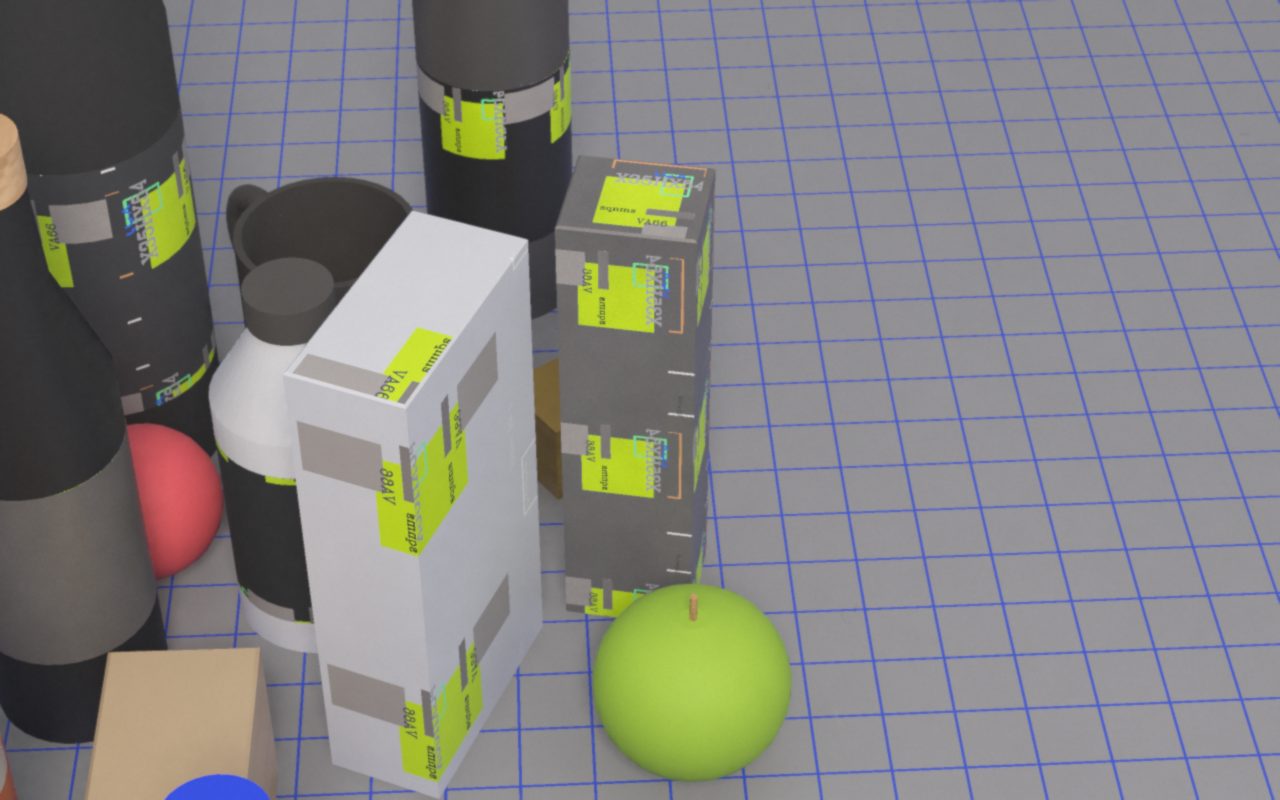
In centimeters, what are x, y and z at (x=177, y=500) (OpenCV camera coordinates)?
(-16.3, 3.5, 86.4)

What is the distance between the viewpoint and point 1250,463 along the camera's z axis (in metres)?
0.944

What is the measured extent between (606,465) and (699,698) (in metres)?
0.093

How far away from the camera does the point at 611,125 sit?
1113 mm

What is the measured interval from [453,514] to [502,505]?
0.043 meters

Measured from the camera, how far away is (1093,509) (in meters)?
0.925

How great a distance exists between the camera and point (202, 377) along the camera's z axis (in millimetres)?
923

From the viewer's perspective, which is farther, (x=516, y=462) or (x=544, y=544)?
(x=544, y=544)

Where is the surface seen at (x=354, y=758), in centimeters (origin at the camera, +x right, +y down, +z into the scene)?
(-9.6, 12.1, 82.3)

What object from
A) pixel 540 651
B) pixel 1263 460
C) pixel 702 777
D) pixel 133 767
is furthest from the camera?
pixel 1263 460

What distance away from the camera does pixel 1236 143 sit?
3.617 ft

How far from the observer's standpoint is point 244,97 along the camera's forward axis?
3.709ft

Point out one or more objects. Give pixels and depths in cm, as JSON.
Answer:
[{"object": "box", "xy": [420, 497], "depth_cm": 73.2}]

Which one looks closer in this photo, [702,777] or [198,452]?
[702,777]

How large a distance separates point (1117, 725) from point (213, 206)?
1.509 ft

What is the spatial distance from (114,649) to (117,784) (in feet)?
0.269

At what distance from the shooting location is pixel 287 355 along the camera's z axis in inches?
31.46

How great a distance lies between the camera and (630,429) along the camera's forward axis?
82.0 cm
